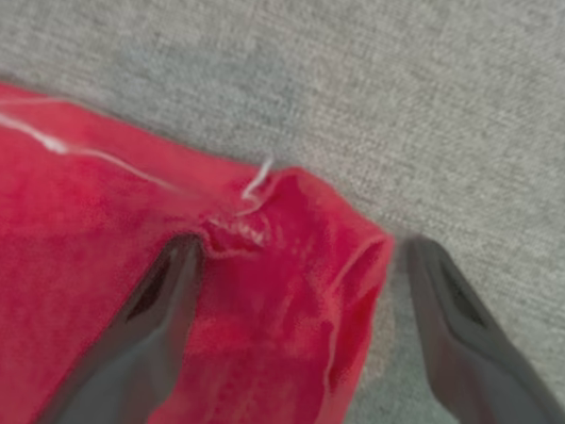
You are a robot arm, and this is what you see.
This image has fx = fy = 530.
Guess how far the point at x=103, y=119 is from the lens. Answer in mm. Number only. 91
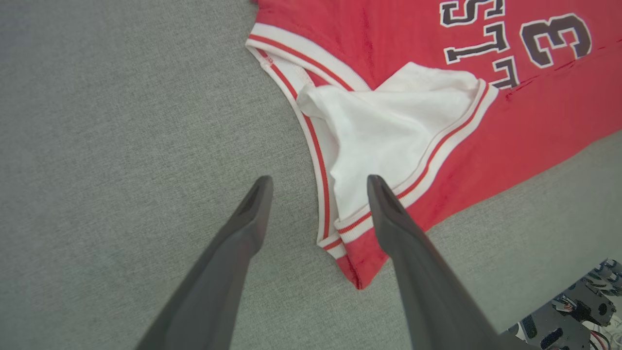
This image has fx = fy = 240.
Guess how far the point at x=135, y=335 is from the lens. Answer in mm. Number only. 156
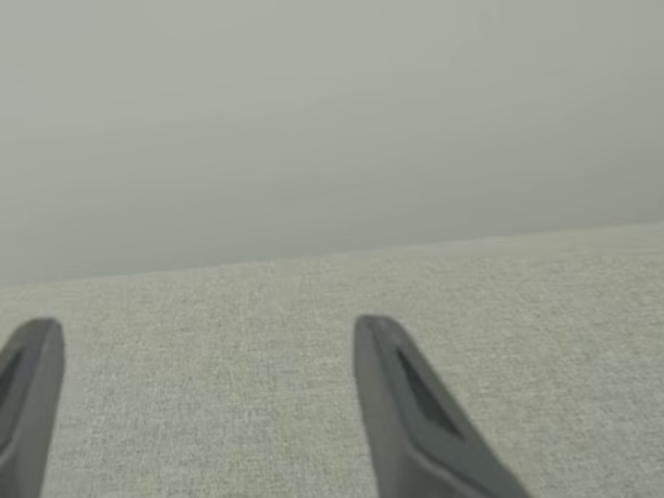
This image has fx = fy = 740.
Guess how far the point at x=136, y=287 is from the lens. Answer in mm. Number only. 430
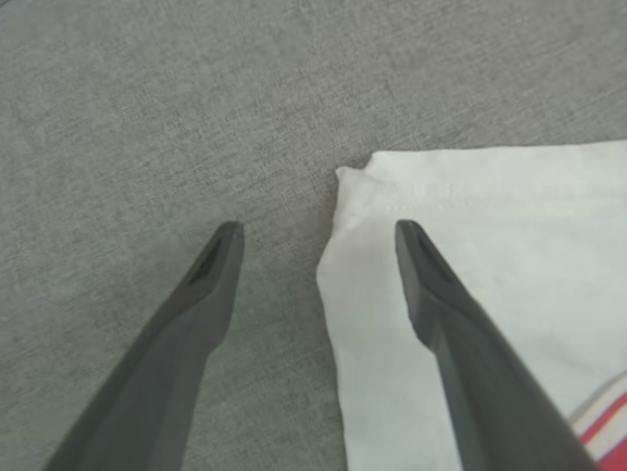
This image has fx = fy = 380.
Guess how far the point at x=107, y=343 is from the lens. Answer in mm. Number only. 119
